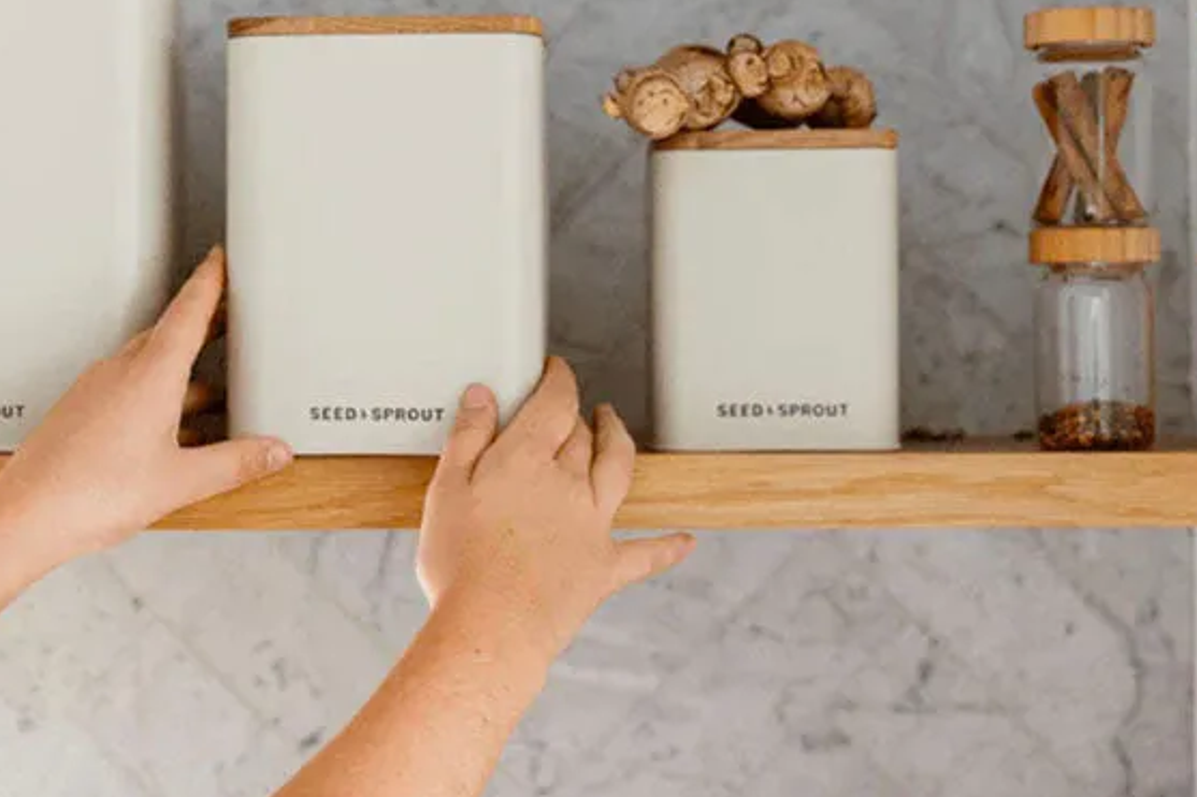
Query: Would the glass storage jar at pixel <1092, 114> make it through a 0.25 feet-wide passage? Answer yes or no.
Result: yes
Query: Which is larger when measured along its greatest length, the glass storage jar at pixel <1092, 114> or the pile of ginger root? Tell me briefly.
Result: The pile of ginger root is physically larger.
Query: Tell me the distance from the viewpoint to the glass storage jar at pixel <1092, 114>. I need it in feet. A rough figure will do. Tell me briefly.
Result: Somewhere near 4 feet.
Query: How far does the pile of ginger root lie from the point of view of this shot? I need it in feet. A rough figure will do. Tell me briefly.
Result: I'd say 4 feet.
